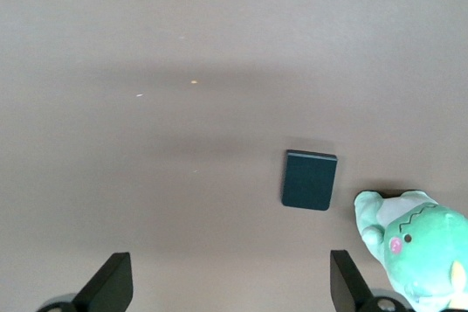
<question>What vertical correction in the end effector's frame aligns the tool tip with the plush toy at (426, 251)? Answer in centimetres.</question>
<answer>down by 8 cm</answer>
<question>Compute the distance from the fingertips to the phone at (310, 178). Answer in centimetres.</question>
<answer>approximately 34 cm</answer>
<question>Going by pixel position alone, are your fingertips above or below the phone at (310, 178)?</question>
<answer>below</answer>
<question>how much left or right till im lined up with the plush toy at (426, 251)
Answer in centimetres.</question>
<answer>right by 18 cm</answer>
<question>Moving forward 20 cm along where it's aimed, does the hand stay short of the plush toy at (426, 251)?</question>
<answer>no</answer>
